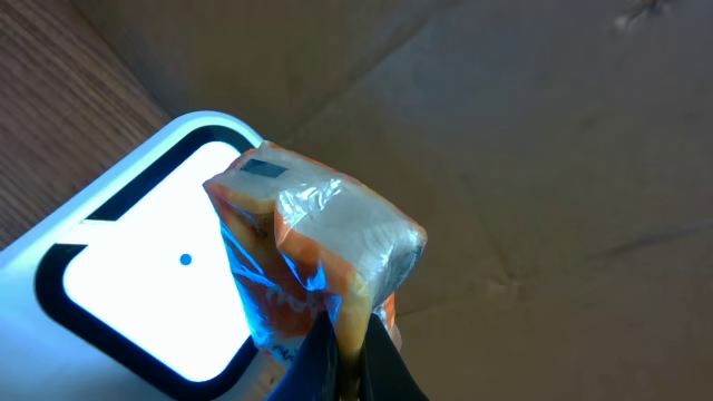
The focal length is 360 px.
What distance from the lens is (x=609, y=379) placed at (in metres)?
0.224

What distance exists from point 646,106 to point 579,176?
39mm

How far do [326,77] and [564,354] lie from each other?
224 mm

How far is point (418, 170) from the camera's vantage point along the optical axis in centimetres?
20.2

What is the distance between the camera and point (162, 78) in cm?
23.6

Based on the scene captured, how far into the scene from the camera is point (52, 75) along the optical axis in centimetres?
19.4

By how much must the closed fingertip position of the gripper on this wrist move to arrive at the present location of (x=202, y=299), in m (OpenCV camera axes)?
(-0.054, 0.001, 0.033)

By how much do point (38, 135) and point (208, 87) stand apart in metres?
0.090

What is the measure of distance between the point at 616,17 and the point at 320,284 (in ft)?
0.498

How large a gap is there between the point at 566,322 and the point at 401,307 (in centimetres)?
10.3

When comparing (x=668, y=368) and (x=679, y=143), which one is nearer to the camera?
(x=679, y=143)

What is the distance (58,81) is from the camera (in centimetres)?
19.5

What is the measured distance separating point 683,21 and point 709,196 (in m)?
0.077

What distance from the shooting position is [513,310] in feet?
0.735

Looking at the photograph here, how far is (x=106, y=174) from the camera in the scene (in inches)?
4.79

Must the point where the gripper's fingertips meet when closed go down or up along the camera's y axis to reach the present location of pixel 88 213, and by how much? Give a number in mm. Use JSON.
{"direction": "up", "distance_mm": 30}

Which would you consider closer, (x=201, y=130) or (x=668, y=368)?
(x=201, y=130)

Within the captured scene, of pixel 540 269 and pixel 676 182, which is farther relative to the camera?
pixel 540 269

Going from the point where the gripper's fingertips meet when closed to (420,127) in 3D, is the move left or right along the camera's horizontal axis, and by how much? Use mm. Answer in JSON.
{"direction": "right", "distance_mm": 35}

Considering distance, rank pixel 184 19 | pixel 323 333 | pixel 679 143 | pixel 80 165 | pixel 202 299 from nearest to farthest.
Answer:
pixel 323 333 < pixel 202 299 < pixel 679 143 < pixel 80 165 < pixel 184 19

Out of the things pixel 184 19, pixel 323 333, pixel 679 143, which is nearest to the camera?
pixel 323 333

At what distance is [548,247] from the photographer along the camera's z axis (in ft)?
0.642

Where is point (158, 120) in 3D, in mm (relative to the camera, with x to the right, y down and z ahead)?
(-123, -49, 228)

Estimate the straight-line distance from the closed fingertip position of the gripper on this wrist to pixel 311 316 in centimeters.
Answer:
1.4

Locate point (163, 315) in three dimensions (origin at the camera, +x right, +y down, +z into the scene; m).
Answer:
(-0.063, 0.039, 0.119)

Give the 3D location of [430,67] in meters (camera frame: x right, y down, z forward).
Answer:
(0.037, -0.063, 0.173)

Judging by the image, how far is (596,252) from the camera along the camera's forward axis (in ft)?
0.614
